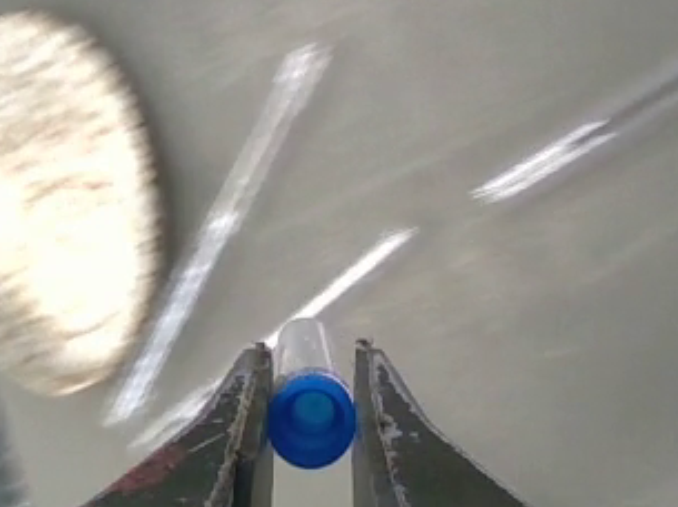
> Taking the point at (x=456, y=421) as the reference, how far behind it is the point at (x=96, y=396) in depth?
about 2.2 inches
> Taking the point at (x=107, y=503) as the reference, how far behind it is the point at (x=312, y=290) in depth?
about 10.5 inches
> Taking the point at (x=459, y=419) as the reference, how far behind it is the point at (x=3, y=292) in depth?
about 2.6 inches
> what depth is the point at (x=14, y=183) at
about 15.6 inches
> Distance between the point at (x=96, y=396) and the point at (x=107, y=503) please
about 12.4 inches
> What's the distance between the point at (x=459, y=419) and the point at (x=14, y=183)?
about 8.8 inches
